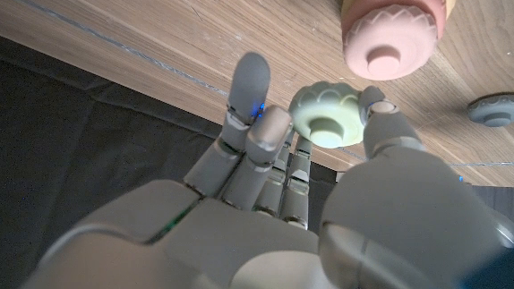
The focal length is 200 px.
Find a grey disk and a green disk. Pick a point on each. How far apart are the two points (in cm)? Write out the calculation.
Grey disk: pixel (499, 108), depth ≈ 26.5 cm
Green disk: pixel (329, 115), depth ≈ 13.0 cm
Difference in the image plane ≈ 26.0 cm
Depth difference = 26.5 - 13.0 = 13.5 cm
Distance = sqrt(difference in the image plane^2 + depth difference^2) = sqrt(26.0^2 + 13.5^2) = 29.3 cm
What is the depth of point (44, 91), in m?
0.49
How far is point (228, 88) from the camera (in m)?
0.43
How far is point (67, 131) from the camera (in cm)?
50.5
